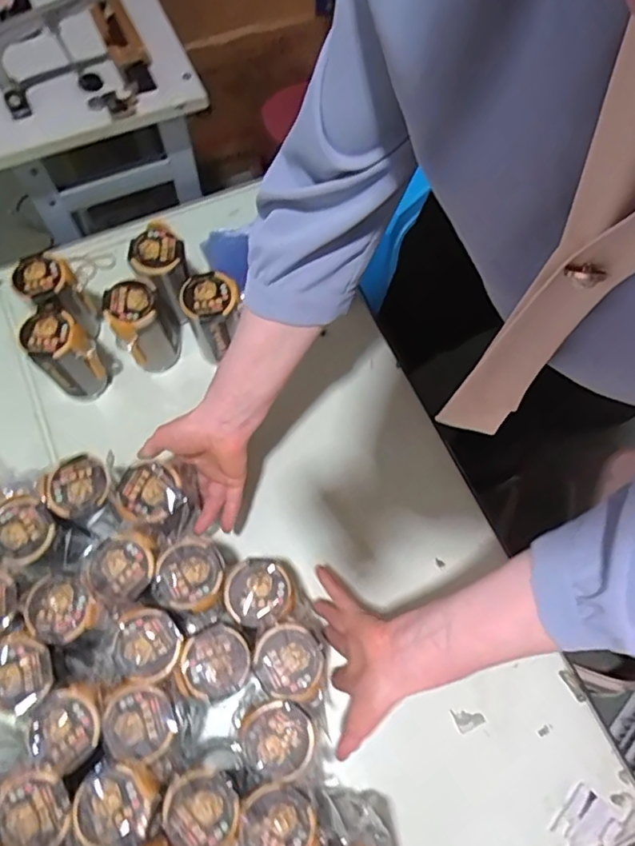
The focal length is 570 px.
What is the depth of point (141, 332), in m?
0.721
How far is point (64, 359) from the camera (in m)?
0.699
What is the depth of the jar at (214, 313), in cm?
74.7
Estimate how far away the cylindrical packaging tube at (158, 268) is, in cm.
77.4
